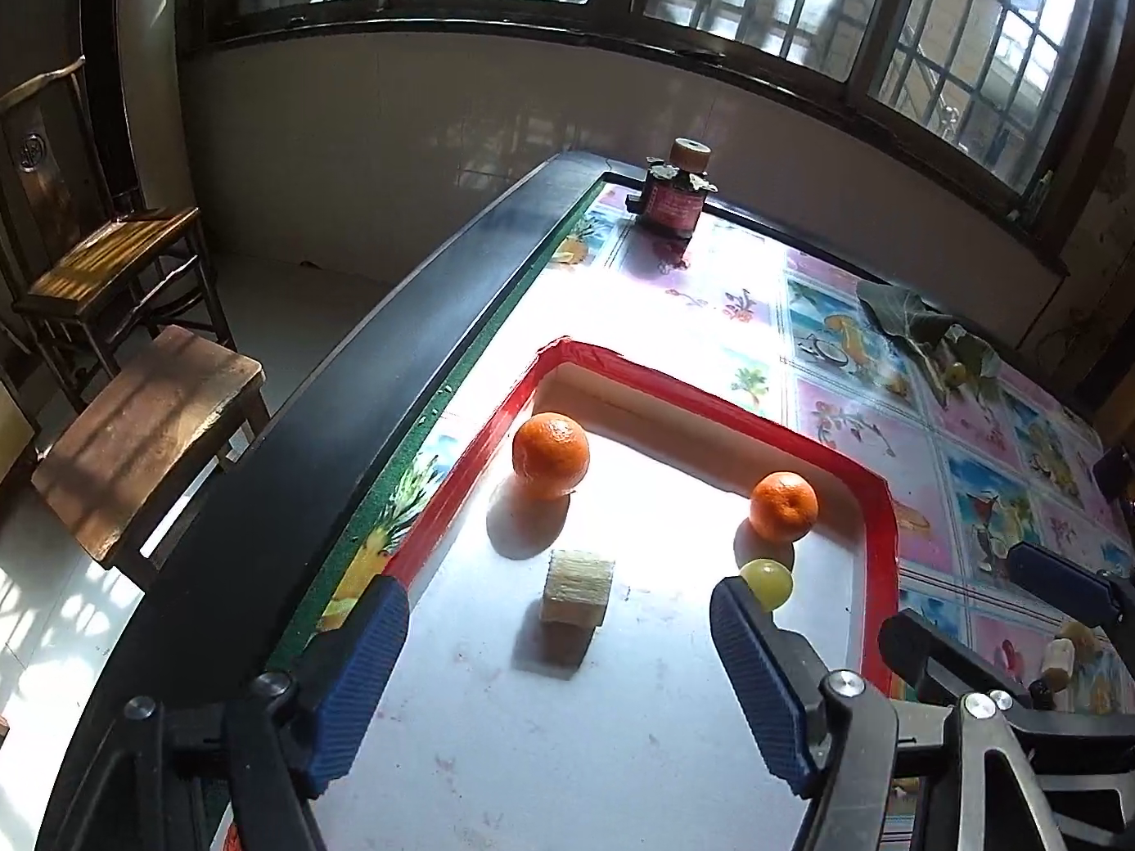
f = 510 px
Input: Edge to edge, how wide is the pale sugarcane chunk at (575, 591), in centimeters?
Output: about 2 cm
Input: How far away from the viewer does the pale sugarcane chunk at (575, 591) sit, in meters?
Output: about 0.18 m
